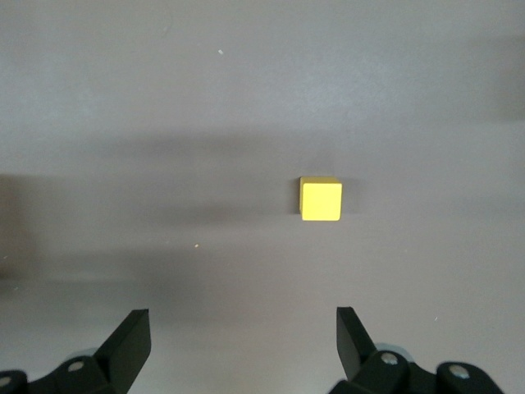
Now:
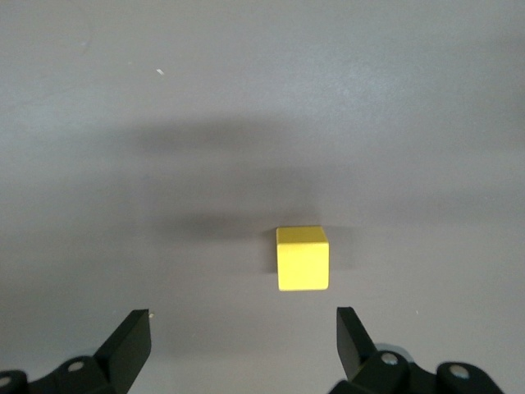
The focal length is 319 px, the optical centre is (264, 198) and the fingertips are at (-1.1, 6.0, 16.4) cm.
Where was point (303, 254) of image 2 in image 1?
[321, 192]
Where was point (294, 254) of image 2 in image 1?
[314, 192]
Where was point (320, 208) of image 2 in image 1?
[334, 162]
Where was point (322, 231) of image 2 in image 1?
[336, 179]
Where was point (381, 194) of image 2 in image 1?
[383, 154]
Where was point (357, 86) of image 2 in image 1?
[366, 70]
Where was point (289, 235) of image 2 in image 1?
[310, 180]
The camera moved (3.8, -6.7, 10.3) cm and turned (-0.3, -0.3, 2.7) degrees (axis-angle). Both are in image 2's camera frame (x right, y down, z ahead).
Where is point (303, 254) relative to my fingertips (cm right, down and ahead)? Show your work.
Same point in image 1: (321, 192)
Lens distortion: small
With the camera's turn undone = (321, 192) rotated by (0.3, 0.3, -2.7) degrees = (322, 188)
Parallax in y = 188 − 254 = -66 px
Pixels from centre = 188 − 198 = -10 px
Depth = (focal length × move down − pixels from centre × move ahead) ÷ parallax = (319 × (-6.7) − (-10) × 10.3) ÷ (-66) = (-2137.3 − (-103)) ÷ (-66) = -2034.3 ÷ (-66) = 30.8 cm
Right of the camera = (x − centre x) × depth ÷ focal length = (303 − 264) × 30.8 ÷ 319 = 3.8 cm
Down from the camera = (y − centre y) × depth ÷ focal length = (254 − 198) × 30.8 ÷ 319 = 5.4 cm
Offset = (right, down, depth) − fingertips = (3.8, 5.4, 30.8) − (-1.1, 6.0, 16.4) = (4.9, -0.6, 14.4) cm
Between the fingers? no
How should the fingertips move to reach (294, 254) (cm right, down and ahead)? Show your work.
Same point in image 1: (314, 192)
Lens distortion: small
With the camera's turn undone = (314, 192) rotated by (0.3, 0.3, -2.7) degrees = (315, 188)
Parallax in y = 188 − 254 = -66 px
Pixels from centre = 188 − 198 = -10 px
Depth = (focal length × move down − pixels from centre × move ahead) ÷ parallax = (319 × (-6.7) − (-10) × 10.3) ÷ (-66) = (-2137.3 − (-103)) ÷ (-66) = -2034.3 ÷ (-66) = 30.8 cm
Right of the camera = (x − centre x) × depth ÷ focal length = (294 − 264) × 30.8 ÷ 319 = 2.9 cm
Down from the camera = (y − centre y) × depth ÷ focal length = (254 − 198) × 30.8 ÷ 319 = 5.4 cm
Offset = (right, down, depth) − fingertips = (2.9, 5.4, 30.8) − (-1.1, 6.0, 16.4) = (4.0, -0.6, 14.4) cm
Between the fingers? no
